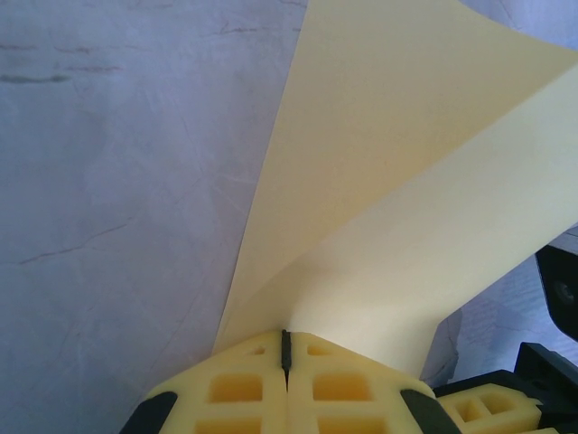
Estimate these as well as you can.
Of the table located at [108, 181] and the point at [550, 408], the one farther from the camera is the point at [550, 408].
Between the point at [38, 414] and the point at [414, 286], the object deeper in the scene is the point at [414, 286].
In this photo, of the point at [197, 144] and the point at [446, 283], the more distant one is the point at [446, 283].
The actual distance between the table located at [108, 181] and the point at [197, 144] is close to 0.017m.
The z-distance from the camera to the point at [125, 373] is 0.071m.
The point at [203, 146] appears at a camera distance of 0.069m.
